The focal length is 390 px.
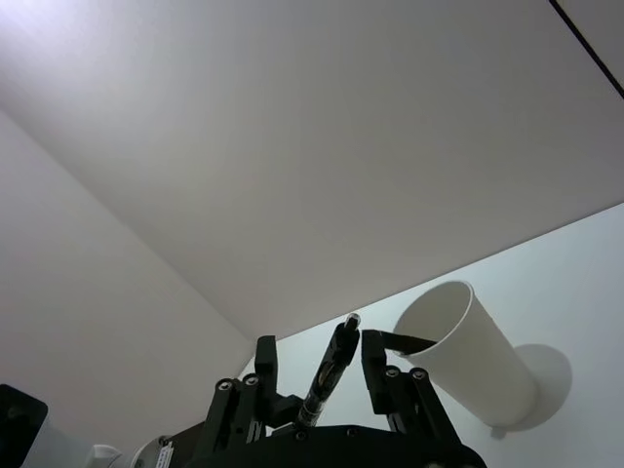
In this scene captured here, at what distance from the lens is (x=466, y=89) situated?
44.6 cm

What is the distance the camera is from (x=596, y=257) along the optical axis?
403 millimetres

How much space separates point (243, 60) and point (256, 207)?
27.4cm

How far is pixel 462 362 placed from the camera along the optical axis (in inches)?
12.56

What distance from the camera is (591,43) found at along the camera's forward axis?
0.37 metres

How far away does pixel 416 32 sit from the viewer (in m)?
0.43

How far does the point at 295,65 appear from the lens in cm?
52.3

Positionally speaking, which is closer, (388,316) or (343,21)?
(343,21)

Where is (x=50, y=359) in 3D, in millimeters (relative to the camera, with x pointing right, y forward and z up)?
(-516, 762, -250)

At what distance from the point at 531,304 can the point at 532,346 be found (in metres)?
0.06

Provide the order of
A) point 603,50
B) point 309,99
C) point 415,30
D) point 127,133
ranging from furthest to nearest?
point 127,133 > point 309,99 > point 415,30 > point 603,50

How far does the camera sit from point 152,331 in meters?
0.90

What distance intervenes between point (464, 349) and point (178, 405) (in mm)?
763

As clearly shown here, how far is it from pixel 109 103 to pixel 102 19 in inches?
6.28

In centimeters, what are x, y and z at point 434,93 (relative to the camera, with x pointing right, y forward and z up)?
(15.4, 46.5, 17.2)

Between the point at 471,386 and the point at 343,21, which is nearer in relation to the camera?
the point at 471,386

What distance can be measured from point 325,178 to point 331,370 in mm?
499

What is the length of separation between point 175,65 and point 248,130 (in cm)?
15.2

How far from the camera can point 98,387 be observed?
2.604ft

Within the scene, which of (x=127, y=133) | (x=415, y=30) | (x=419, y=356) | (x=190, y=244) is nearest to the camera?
(x=419, y=356)

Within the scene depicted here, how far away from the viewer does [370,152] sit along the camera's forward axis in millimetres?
559

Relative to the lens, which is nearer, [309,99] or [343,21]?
[343,21]

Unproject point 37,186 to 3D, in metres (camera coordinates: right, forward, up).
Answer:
(-0.611, 0.860, 0.108)
